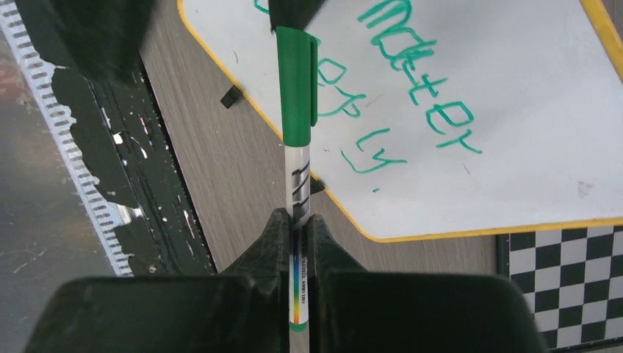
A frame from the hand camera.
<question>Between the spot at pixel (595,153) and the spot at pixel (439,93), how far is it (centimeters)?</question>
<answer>10.0 cm</answer>
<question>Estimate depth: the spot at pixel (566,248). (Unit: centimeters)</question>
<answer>43.4 cm</answer>
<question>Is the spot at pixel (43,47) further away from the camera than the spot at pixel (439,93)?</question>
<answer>yes</answer>
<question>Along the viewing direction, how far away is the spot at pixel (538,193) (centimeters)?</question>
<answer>23.2 cm</answer>
